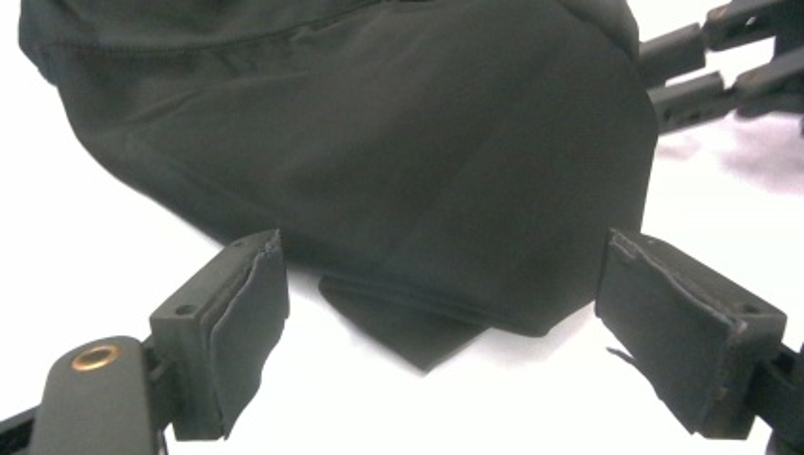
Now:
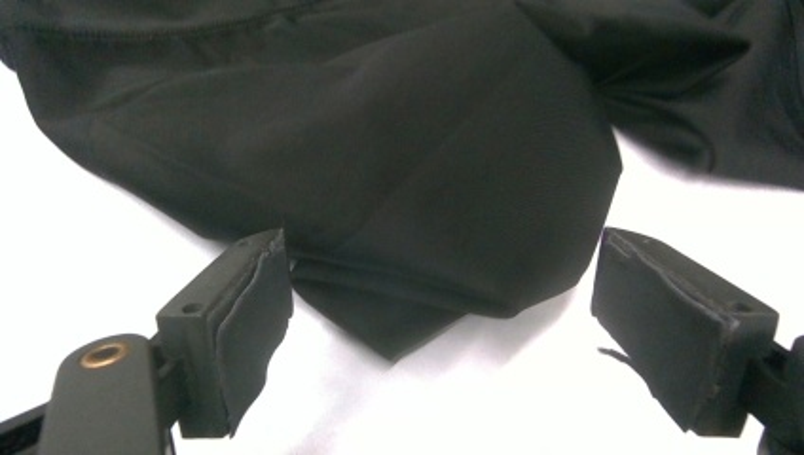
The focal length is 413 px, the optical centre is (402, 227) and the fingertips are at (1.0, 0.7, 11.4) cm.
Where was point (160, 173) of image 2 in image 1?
[191, 191]
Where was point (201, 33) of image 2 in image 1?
[230, 46]
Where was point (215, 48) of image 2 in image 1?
[245, 59]
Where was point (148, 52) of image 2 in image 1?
[180, 66]
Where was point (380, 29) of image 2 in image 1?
[405, 35]
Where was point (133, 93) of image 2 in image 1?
[165, 108]
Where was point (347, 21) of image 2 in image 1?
[372, 34]
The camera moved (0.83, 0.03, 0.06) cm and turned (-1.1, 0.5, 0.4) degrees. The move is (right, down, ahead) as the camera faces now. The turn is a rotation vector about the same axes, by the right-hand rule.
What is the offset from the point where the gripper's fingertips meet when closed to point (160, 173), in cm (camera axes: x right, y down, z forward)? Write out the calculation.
In image 1: (191, 191)
Lens distortion: small
Corrected for the turn = (191, 191) rotated by (1.1, -0.5, -0.4) degrees = (186, 184)
Disparity in x = 186 - 160 = 26 px
Pixels from centre = 186 - 402 = -216 px
Depth = (focal length * move right - pixels from centre * move ahead) / disparity = (413 * 0.83 - (-216) * 0.06) / 26 = (342.79 - (-12.96)) / 26 = 355.75 / 26 = 13.7 cm
Right of the camera = (x - centre x) * depth / focal length = (160 - 402) * 13.7 / 413 = -8.0 cm
Down from the camera = (y - centre y) * depth / focal length = (173 - 227) * 13.7 / 413 = -1.8 cm
From the fingertips = (right, down, depth) - fingertips = (-8.0, -1.8, 13.7) - (1.0, 0.7, 11.4) = (-9.0, -2.5, 2.3) cm
Is that point where the fingertips would close? no
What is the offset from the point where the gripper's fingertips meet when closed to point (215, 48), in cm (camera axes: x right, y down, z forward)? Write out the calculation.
In image 1: (245, 59)
Lens distortion: small, but the shift is too small to rely on once the turn is undone
Estimated depth: about 17.8 cm
Right of the camera = (x - centre x) * depth / focal length = (215 - 402) * 17.8 / 413 = -8.1 cm
Down from the camera = (y - centre y) * depth / focal length = (48 - 227) * 17.8 / 413 = -7.7 cm
From the fingertips = (right, down, depth) - fingertips = (-8.1, -7.7, 17.8) - (1.0, 0.7, 11.4) = (-9.1, -8.4, 6.4) cm
Is that point where the fingertips would close? no
